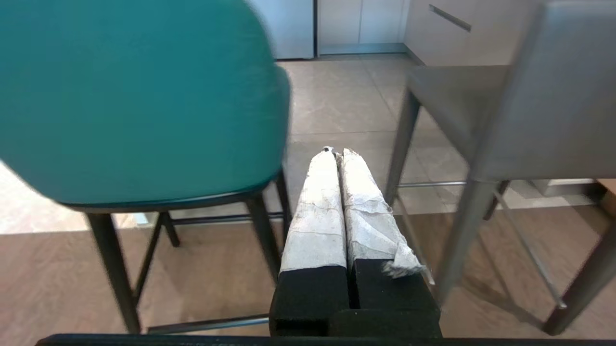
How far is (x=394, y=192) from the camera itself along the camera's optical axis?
1.036 meters

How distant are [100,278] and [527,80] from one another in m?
1.180

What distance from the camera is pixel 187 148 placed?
0.375m

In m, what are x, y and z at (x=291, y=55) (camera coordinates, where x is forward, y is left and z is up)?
(2.439, 0.141, 0.963)

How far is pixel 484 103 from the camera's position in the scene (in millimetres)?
618

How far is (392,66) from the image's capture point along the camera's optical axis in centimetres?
236.3

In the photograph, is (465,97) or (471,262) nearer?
(465,97)

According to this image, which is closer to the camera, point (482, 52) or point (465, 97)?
point (465, 97)

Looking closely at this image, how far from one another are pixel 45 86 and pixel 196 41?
15.8 cm

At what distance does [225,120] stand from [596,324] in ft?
3.658

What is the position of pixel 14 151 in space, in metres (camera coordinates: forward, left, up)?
(0.358, 0.341, 0.031)

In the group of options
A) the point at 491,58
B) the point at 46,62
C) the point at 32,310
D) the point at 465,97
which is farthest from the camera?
the point at 491,58

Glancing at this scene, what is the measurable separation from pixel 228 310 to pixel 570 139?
0.878 meters

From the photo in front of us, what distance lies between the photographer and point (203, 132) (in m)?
0.364

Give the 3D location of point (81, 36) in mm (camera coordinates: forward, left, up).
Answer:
(274, 202, 126)

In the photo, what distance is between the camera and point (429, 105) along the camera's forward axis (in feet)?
2.210

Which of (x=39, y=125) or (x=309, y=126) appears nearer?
(x=39, y=125)

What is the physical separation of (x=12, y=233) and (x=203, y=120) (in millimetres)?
1238

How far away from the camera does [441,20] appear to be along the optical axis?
187.6 cm

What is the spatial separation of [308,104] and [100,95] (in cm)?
163.2

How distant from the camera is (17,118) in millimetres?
324

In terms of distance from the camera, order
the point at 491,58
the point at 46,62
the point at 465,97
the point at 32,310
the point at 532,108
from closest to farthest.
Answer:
1. the point at 46,62
2. the point at 532,108
3. the point at 465,97
4. the point at 32,310
5. the point at 491,58

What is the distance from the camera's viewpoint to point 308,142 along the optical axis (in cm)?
157.2
